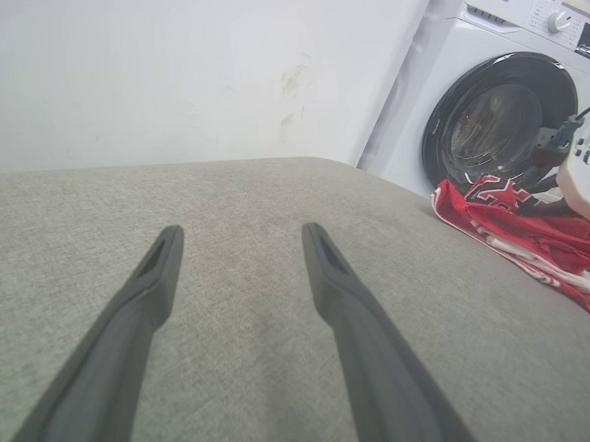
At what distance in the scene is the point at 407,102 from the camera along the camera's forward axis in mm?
1014

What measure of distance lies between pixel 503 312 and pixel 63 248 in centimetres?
29.4

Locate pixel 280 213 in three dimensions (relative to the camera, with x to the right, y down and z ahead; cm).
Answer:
(-1.2, -0.6, 25.2)

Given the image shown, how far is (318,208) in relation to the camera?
0.285m

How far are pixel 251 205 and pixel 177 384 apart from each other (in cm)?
16.0

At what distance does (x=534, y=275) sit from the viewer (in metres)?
0.325

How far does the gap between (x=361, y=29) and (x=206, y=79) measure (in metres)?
0.460

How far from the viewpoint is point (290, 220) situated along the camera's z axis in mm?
246

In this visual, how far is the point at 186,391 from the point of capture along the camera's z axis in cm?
10.8

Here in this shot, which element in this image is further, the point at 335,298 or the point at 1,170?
the point at 1,170

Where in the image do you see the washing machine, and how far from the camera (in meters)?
(504, 37), 0.891 meters

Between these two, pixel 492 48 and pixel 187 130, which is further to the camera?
pixel 492 48

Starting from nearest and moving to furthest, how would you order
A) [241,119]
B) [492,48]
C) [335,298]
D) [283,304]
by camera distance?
[335,298] → [283,304] → [241,119] → [492,48]

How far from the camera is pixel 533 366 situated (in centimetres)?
19.7

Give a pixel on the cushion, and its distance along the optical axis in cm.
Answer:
(233, 196), 25.5 cm

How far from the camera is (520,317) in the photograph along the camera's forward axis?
0.798 ft

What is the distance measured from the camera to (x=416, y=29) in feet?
3.123

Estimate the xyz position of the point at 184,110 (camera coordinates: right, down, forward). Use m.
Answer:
(-0.191, -0.193, 0.498)

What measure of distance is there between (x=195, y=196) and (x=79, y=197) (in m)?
0.082
